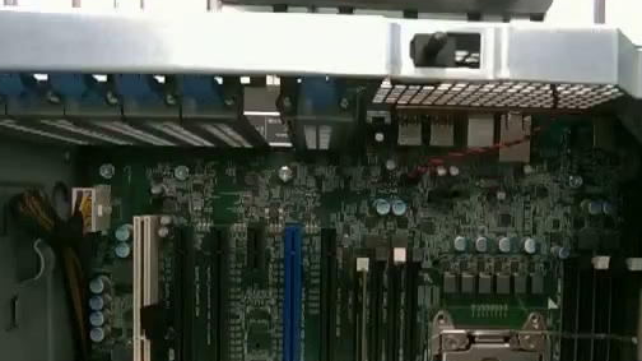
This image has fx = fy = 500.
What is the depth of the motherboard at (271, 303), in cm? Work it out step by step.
True size ≈ 27.3 cm
Edges: (90, 319), (562, 278)
Size in the image = √((562 − 90)² + (319 − 278)²) = 474 px
Depth = focal length × true size ÷ size in the image = 500 × 27.3 ÷ 474 = 28.8 cm
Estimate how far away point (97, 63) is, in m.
0.134
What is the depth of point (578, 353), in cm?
29.8
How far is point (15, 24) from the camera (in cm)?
13.2
